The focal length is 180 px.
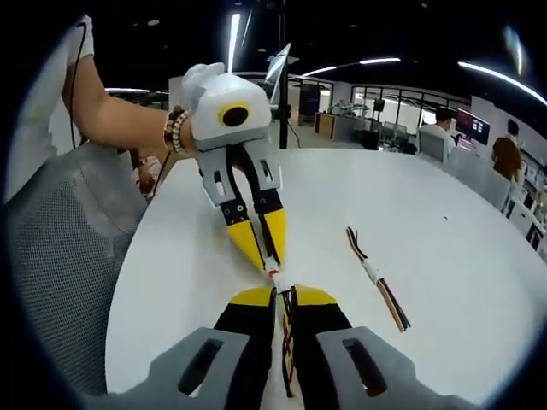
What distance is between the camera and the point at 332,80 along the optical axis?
502.4 centimetres

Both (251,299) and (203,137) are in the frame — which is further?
(203,137)

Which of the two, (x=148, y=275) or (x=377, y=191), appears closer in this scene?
(x=148, y=275)

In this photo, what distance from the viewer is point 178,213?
0.880 feet

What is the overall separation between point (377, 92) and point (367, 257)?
6771 millimetres

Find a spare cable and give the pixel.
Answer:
(377, 278)

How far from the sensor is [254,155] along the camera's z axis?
6.93 inches

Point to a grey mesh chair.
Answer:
[60, 256]

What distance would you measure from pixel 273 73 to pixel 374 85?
20.822ft

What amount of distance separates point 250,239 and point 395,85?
6852mm

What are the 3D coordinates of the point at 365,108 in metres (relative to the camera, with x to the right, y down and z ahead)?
(2.589, -3.053, 4.474)

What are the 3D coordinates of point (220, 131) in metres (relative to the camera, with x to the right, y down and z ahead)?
(-0.054, -0.068, 0.145)

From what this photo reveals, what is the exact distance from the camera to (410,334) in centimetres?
10.7

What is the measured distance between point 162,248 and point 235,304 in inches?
7.04

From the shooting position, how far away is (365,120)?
14.081ft

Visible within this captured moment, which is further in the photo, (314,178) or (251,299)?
(314,178)

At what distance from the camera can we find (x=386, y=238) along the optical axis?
0.230m

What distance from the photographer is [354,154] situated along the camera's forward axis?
630 mm

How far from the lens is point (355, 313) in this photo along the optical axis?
0.140 m
